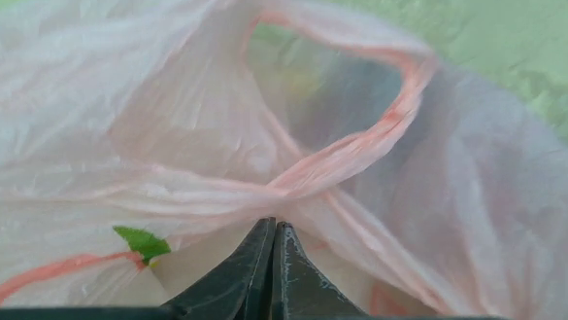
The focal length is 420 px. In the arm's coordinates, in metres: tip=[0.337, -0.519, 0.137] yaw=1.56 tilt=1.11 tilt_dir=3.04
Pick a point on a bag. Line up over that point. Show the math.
Bag: at (172, 129)
Where the gripper would land: (247, 249)
Gap right in the picture ≈ -0.050 m
Gap up in the picture ≈ 0.070 m
Picture right, in the arm's axes = (cos(yaw), sin(yaw)) = (cos(1.56), sin(1.56)) = (0.011, 1.000)
Picture up, in the arm's axes = (-sin(yaw), cos(yaw)) = (-1.000, 0.011)
Move = gap right * picture right + gap up * picture up = -0.050 * (0.011, 1.000) + 0.070 * (-1.000, 0.011) = (-0.071, -0.049) m
Target = tip + move = (0.337, -0.519) + (-0.071, -0.049) = (0.266, -0.568) m
Length of the move = sqrt((-0.071)^2 + (-0.049)^2) = 0.086 m
Already lined up (within 0.02 m)? 0.086 >= 0.02, so no
